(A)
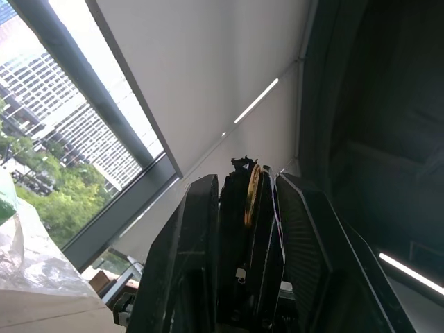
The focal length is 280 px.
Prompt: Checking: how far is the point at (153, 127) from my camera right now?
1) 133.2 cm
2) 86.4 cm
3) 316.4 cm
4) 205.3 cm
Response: 1)

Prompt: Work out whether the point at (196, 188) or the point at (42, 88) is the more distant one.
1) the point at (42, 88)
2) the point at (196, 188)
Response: 1)

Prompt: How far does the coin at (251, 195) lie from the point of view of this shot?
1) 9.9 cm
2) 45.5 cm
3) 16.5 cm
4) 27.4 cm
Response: 1)

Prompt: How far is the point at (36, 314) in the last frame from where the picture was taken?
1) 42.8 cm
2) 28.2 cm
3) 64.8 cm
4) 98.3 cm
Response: 1)

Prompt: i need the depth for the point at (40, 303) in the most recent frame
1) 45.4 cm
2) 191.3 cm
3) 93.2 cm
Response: 1)

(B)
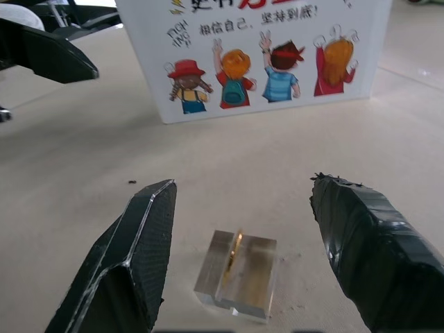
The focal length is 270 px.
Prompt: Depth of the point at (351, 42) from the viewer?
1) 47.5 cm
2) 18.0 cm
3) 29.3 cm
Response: 2)

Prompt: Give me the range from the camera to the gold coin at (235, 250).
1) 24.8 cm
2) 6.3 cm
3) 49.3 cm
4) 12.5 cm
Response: 4)

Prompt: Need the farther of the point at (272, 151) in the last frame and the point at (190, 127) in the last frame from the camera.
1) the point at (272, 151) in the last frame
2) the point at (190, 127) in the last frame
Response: 2)

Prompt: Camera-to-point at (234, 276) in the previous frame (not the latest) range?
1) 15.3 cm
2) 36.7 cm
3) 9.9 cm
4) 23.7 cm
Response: 3)

